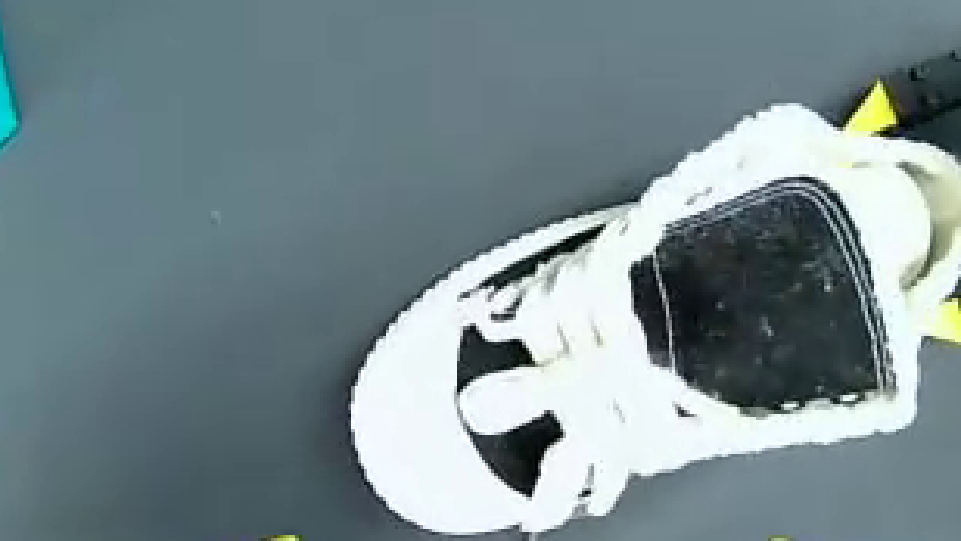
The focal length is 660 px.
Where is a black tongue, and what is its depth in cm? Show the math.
Pixel: (757, 306)
Opposite edges: (728, 204), (784, 405)
Size in the image = √((784 - 728)² + (405 - 204)²) = 209 px
True size ≈ 5.9 cm
Depth = focal length · true size / size in the image = 660 · 5.9 / 209 = 18.6 cm
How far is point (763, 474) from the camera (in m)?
0.27
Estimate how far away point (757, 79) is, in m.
0.27
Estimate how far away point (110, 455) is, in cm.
25.5
